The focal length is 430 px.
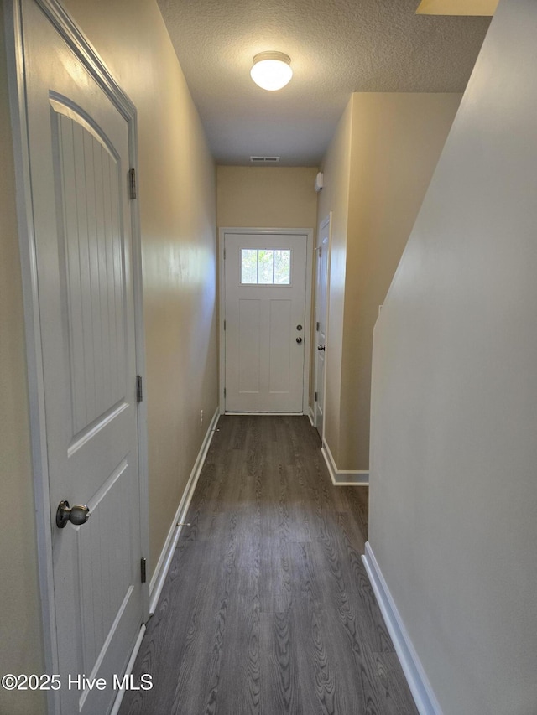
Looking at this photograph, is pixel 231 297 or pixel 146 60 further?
pixel 231 297

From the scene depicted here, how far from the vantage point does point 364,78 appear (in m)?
2.64

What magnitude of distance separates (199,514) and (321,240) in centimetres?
279

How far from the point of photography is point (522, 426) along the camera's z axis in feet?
2.82

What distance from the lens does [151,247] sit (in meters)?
1.84

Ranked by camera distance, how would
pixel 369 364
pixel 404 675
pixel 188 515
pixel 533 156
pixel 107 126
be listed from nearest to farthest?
pixel 533 156
pixel 107 126
pixel 404 675
pixel 188 515
pixel 369 364

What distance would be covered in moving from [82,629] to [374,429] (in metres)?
1.45

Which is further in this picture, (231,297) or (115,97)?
(231,297)

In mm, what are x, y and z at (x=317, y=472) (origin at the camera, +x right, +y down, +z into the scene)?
(387, 906, 3361)

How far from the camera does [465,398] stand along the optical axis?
112cm

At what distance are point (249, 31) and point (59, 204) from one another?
68.9 inches

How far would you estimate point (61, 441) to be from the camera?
39.6 inches

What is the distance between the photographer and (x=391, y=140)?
2.90 metres

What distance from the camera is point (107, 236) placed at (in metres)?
1.32

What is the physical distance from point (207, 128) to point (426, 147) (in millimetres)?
1712

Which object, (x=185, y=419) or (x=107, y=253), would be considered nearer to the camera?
(x=107, y=253)

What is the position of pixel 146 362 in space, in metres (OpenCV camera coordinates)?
(-0.50, 0.02, 1.74)

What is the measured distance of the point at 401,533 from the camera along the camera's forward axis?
165 cm

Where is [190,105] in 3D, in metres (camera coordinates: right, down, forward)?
(-0.51, -1.67, 2.82)

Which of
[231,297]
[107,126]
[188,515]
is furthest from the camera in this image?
[231,297]

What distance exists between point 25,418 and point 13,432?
0.04m

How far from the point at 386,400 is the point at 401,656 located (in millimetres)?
976

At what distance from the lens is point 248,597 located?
195 centimetres
